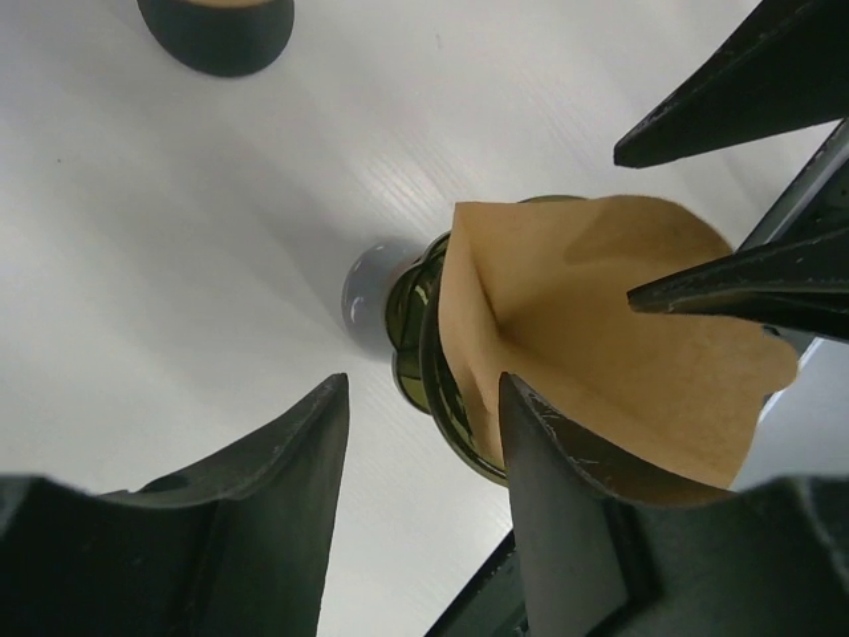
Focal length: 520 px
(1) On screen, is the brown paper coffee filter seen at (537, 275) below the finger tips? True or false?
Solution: False.
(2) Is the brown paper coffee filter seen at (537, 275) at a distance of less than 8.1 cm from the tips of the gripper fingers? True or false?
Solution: True.
